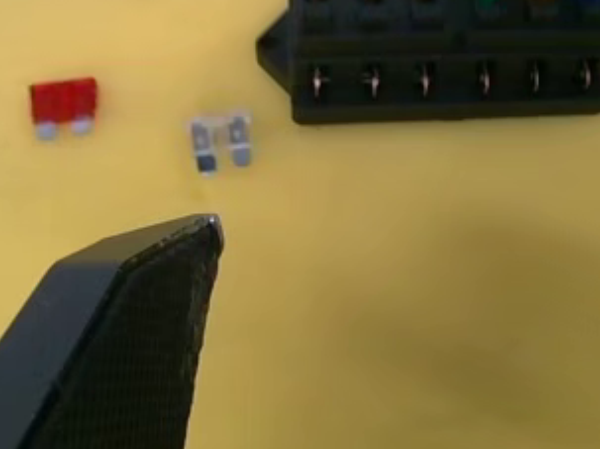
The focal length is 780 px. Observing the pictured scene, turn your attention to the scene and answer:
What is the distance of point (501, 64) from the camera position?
20.9cm

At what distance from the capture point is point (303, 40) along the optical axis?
0.670ft

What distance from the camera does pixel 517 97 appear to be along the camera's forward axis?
20.9 cm

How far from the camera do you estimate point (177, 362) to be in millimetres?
89

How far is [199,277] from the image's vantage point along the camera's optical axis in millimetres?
99

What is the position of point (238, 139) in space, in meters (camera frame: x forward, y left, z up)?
(0.222, 0.017, 0.024)

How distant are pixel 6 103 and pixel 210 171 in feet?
0.225

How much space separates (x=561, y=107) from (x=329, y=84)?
0.216 feet

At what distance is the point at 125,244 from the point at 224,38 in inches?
6.84

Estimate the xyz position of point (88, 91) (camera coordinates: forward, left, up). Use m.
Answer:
(0.234, 0.061, 0.039)

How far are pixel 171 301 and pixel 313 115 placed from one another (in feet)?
0.452

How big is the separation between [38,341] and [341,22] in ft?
0.505

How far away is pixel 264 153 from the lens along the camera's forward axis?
0.226 metres

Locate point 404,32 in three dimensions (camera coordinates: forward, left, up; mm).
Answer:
(203, -28, 51)

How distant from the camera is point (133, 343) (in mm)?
77

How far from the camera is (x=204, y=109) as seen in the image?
23.6 cm

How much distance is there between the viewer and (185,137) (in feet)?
0.759
